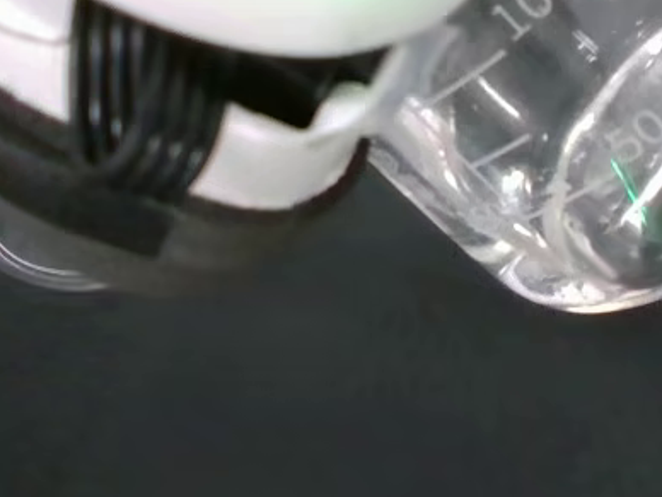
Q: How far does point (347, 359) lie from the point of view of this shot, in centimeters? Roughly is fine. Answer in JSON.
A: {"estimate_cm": 24}
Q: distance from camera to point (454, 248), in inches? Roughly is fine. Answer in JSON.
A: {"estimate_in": 10}
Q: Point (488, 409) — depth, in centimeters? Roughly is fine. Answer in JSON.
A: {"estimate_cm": 24}
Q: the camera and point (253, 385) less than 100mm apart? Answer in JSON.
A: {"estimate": false}
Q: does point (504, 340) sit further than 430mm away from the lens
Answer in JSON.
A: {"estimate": false}
